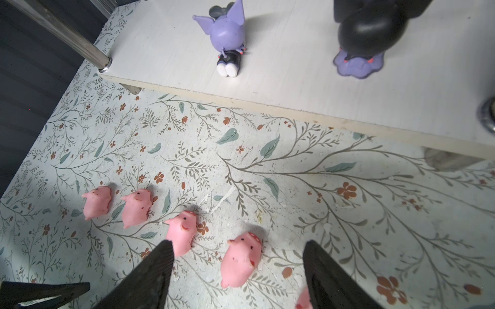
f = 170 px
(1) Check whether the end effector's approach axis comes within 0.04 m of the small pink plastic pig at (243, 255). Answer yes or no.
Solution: no
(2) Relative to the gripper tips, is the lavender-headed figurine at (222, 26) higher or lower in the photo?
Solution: higher
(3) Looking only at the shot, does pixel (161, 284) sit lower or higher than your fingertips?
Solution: lower
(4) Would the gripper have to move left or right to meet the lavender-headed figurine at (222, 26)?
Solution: left
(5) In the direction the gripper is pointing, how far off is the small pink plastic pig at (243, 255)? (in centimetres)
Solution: 4.1 cm
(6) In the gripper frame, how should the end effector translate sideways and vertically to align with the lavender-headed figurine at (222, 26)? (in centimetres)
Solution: 1.2 cm left, 11.2 cm up
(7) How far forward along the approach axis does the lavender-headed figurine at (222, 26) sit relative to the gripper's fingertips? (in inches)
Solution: 5.2 in
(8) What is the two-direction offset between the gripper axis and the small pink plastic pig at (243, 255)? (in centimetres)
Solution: 0.6 cm right, 6.7 cm down
